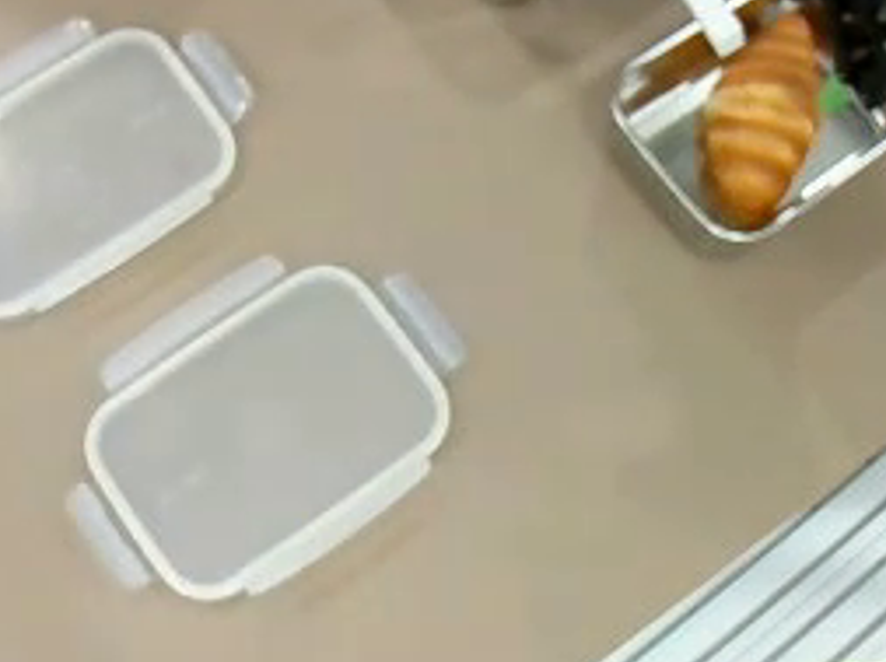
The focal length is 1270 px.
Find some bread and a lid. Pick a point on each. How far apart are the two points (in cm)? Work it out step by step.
Bread: at (761, 117), depth ≈ 73.2 cm
Lid: at (85, 148), depth ≈ 73.3 cm
Offset across the image ≈ 40.4 cm
Depth offset = 73.3 - 73.2 = 0.1 cm
Distance = sqrt(offset across the image^2 + depth offset^2) = sqrt(40.4^2 + 0.1^2) = 40.4 cm
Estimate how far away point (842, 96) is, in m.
0.79
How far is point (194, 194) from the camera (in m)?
0.73
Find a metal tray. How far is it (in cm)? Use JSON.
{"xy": [667, 82], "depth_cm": 75.8}
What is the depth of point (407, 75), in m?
0.77
